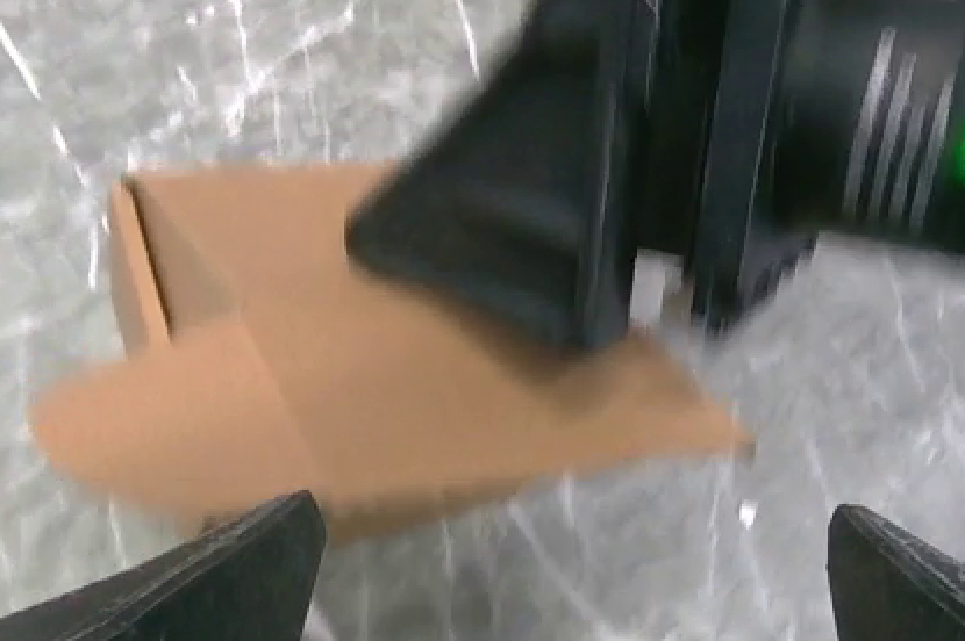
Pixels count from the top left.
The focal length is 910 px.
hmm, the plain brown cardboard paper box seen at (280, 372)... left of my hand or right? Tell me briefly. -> Easy: left.
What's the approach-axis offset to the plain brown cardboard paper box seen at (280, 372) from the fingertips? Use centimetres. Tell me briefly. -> 3.7 cm or so.
